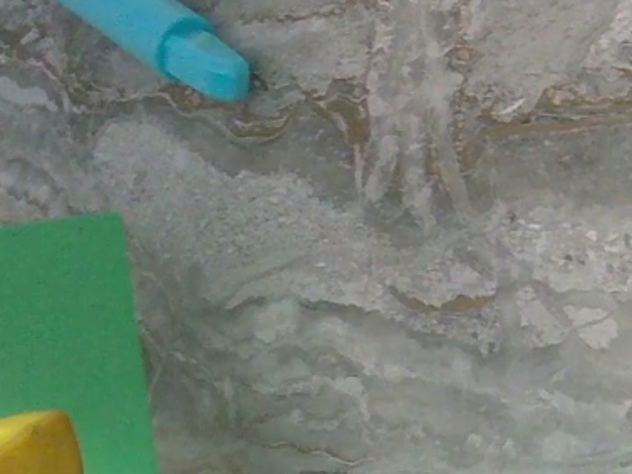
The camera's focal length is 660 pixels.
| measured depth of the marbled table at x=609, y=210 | 19 centimeters |
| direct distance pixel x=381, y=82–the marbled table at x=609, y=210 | 10 centimeters |
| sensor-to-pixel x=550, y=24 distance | 21 centimeters |
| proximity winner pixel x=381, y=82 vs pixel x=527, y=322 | pixel x=527, y=322 |
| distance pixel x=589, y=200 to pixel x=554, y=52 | 5 centimeters |
